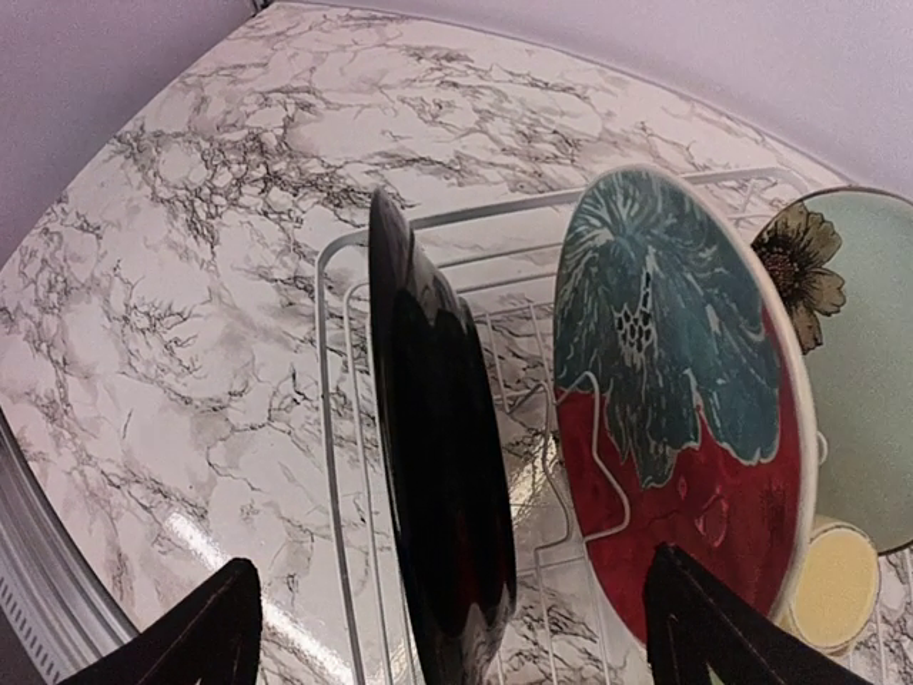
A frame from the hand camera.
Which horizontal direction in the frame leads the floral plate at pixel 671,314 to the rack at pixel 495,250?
left
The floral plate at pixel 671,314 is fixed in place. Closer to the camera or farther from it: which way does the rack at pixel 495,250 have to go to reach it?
closer
